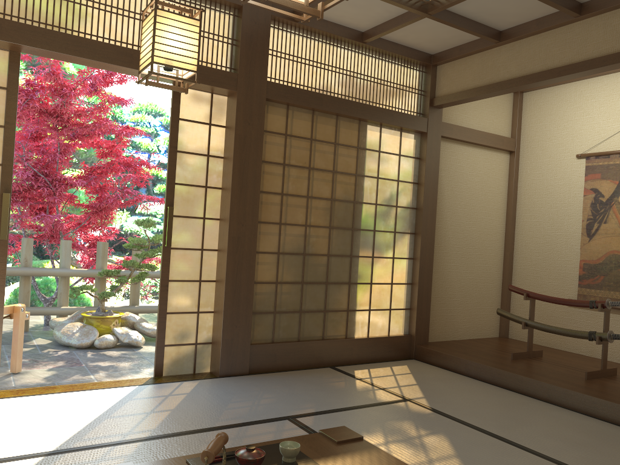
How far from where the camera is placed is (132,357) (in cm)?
504

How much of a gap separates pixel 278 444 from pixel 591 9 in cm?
378

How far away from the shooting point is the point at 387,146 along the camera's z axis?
5.13m

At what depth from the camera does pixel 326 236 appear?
477cm

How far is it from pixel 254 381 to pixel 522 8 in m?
3.53

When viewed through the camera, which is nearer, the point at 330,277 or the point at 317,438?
the point at 317,438

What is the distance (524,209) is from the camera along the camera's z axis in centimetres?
596

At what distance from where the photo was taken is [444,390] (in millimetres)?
4161

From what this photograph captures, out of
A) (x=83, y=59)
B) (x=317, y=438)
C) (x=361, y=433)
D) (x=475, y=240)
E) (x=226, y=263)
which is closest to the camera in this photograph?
(x=317, y=438)

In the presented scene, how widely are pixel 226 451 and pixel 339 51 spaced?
3784mm

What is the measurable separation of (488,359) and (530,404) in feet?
2.79

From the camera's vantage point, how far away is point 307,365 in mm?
4653

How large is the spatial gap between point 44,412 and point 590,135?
529 cm

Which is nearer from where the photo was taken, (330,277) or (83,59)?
(83,59)

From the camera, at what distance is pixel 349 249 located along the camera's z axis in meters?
4.91

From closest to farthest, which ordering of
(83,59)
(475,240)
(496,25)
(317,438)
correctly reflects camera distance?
(317,438)
(83,59)
(496,25)
(475,240)

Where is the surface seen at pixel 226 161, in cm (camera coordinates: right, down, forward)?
(-67, -57, 428)

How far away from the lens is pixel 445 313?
5591mm

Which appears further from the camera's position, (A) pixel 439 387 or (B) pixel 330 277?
(B) pixel 330 277

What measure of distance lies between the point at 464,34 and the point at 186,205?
284 cm

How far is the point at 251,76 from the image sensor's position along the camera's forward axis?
13.9 ft

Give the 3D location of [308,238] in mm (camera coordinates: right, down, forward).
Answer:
(-13, 50, 4676)

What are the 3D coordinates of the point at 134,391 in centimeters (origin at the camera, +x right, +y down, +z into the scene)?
(-120, 108, 366)
